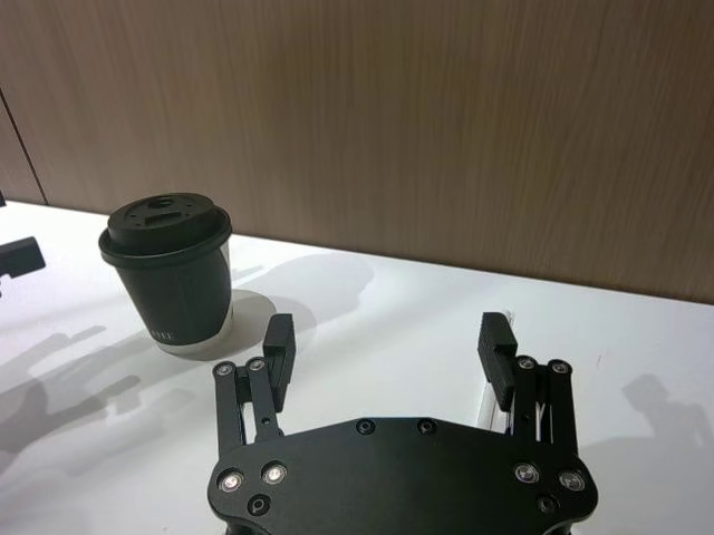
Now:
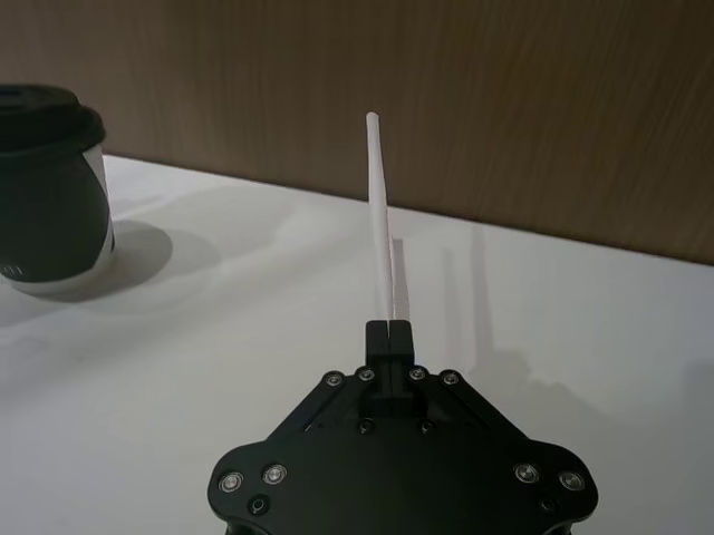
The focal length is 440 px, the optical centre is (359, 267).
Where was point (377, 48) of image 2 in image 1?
[442, 138]
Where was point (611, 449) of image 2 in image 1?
[679, 494]
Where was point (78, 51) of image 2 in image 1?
[196, 153]
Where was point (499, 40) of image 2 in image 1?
[548, 126]
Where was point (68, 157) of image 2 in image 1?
[211, 251]
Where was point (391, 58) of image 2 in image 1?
[454, 145]
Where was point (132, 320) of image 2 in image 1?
hidden
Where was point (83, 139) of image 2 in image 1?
[220, 237]
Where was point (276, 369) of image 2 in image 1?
[372, 417]
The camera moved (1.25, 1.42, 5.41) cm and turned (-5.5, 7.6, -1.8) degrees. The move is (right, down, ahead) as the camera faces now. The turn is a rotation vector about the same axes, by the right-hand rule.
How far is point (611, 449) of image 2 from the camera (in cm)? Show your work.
Same point in image 1: (679, 494)
Lens distortion: small
Without the rotation = (679, 494) rotated by (5.5, -7.6, 1.8) degrees = (581, 436)
Disparity in x = 581 − 611 = -30 px
Pixels from centre = 581 − 359 = 222 px
Depth = (focal length × move right − pixels from centre × move ahead) ÷ disparity = (440 × 1.25 − 222 × 5.41) ÷ (-30) = (550 − 1201.02) ÷ (-30) = -651.02 ÷ (-30) = 21.7 cm
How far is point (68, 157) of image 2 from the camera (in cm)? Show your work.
Same point in image 1: (211, 251)
Lens distortion: small
Without the rotation = (211, 251) rotated by (5.5, -7.6, 1.8) degrees = (142, 200)
Disparity in x = 142 − 68 = 74 px
Pixels from centre = 142 − 359 = -217 px
Depth = (focal length × move right − pixels from centre × move ahead) ÷ disparity = (440 × 1.25 − (-217) × 5.41) ÷ 74 = (550 − (-1173.97)) ÷ 74 = 1723.97 ÷ 74 = 23.3 cm
